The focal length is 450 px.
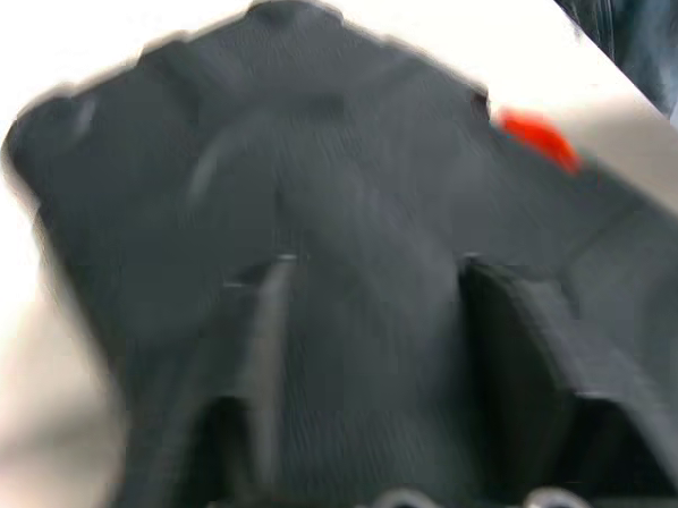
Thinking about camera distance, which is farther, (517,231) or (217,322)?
(517,231)

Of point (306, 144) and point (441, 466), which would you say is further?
point (306, 144)

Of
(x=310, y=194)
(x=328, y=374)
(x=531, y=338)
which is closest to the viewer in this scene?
(x=531, y=338)

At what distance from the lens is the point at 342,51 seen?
0.135 m

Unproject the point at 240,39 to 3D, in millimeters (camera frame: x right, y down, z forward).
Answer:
(-30, -65, 135)

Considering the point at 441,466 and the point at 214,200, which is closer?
the point at 441,466

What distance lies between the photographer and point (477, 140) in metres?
0.125

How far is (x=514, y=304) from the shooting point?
7.3cm

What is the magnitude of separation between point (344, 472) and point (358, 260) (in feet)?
0.143

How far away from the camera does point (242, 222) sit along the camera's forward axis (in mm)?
109

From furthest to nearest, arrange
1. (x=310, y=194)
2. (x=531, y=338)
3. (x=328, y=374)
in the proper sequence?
(x=310, y=194), (x=328, y=374), (x=531, y=338)

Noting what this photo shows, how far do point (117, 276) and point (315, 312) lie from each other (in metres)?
0.047

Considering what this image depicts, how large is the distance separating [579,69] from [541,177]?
13.6cm

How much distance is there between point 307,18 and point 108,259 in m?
0.097

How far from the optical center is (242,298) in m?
0.075

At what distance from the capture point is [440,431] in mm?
83

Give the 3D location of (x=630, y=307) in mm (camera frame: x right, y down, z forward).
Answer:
(64, 12, 98)

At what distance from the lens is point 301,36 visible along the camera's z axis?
13.5 cm

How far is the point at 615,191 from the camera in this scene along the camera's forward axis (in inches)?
4.62

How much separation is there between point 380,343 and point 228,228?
46 millimetres

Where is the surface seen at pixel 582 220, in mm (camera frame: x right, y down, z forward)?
(61, -8, 112)

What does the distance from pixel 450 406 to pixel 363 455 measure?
0.75 inches

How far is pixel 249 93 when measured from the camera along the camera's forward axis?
125mm
